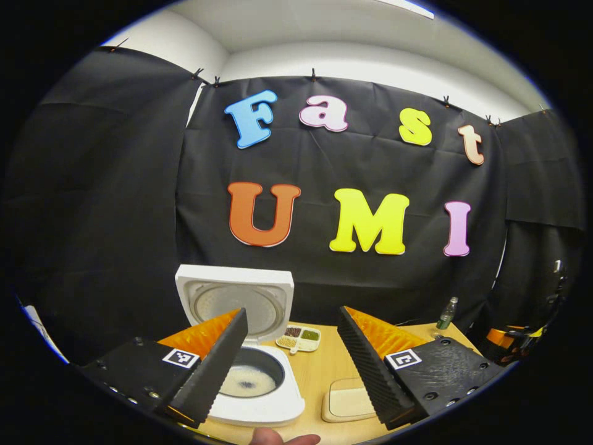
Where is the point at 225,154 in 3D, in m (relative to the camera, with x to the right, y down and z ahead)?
(-0.325, -0.353, 0.809)

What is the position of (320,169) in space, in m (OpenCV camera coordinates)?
(0.100, -0.250, 0.782)

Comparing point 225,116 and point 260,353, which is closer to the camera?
point 260,353

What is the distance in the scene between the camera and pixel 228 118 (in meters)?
0.794

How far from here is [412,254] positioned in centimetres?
73.1

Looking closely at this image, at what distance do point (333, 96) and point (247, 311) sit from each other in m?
0.992

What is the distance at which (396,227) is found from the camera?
0.748 m

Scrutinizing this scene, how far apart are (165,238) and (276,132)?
713 mm

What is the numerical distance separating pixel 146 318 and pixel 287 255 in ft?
2.402

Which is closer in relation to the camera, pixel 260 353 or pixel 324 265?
pixel 260 353

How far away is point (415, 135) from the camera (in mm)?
687

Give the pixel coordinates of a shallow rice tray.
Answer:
(347,402)

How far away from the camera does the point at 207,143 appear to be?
31.25 inches

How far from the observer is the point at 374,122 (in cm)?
72.3

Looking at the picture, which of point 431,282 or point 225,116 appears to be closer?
point 431,282

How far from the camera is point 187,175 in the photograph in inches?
30.78

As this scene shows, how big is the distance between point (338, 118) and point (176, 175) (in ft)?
2.541

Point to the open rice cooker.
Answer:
[252, 382]

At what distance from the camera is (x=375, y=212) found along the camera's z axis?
0.764 meters
